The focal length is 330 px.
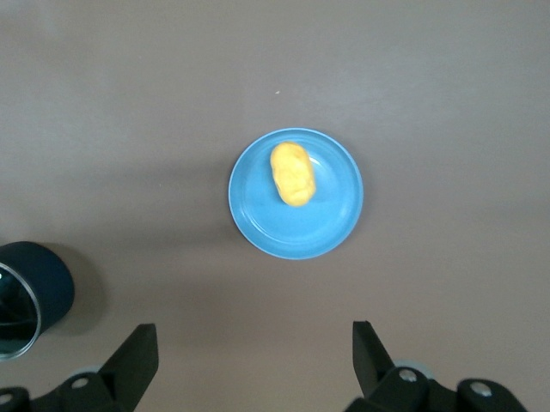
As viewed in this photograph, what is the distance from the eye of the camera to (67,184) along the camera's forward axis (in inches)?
21.05

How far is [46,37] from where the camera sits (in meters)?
0.486

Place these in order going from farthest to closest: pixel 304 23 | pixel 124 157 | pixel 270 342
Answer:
1. pixel 270 342
2. pixel 124 157
3. pixel 304 23

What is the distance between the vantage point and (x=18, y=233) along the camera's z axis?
0.561m

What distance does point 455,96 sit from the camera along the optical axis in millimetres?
461

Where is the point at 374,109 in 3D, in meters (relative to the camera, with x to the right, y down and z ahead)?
(0.139, -0.140, 0.473)

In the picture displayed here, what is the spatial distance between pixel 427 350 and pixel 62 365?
65.9 centimetres

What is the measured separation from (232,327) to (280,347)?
3.52 inches

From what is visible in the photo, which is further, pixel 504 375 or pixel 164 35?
pixel 504 375

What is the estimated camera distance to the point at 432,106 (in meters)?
0.466

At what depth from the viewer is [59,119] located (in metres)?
0.512

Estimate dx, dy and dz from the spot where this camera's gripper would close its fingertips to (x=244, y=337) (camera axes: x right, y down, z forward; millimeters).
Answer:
(-45, 165, 407)

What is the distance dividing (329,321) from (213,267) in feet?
0.696

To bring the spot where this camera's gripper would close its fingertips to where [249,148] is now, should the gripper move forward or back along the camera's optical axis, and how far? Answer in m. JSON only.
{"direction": "forward", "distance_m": 0.312}

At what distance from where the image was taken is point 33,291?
48.7cm

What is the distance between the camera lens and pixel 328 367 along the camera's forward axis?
0.571 m

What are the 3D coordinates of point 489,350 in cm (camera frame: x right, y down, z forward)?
(34.9, 23.6, 54.1)

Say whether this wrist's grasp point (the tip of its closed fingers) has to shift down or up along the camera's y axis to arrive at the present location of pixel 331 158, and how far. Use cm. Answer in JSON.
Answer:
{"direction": "up", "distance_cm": 13.1}

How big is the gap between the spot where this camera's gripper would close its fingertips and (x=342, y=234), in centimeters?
35.3

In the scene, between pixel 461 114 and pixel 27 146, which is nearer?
pixel 461 114

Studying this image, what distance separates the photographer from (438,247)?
51.0 centimetres

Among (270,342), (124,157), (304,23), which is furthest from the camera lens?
(270,342)

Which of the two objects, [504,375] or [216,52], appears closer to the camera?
[216,52]

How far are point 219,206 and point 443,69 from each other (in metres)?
0.378

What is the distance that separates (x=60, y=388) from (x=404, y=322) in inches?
21.06

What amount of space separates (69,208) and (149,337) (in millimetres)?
499

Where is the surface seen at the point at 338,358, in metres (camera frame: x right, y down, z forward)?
(0.104, 0.258, 0.566)
